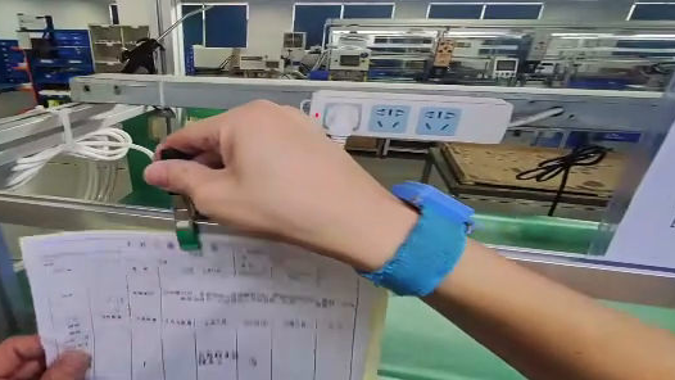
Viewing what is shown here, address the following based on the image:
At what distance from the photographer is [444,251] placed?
0.151 meters

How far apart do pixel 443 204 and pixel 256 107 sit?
9.3cm

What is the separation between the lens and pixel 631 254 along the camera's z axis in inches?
9.23

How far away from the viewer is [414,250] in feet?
0.491

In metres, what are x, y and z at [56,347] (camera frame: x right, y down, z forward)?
(-0.184, 0.137, 0.245)

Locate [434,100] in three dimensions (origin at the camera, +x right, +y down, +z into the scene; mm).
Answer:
(83, -107, 375)

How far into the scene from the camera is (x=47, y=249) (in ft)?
0.723

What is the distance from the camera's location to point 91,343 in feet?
0.835

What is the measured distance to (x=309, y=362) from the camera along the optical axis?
0.914ft

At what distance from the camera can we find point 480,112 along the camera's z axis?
0.371 meters

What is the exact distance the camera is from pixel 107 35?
3.819 metres

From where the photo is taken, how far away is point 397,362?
364 millimetres

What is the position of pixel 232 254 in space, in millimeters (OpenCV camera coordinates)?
(-64, 50, 239)
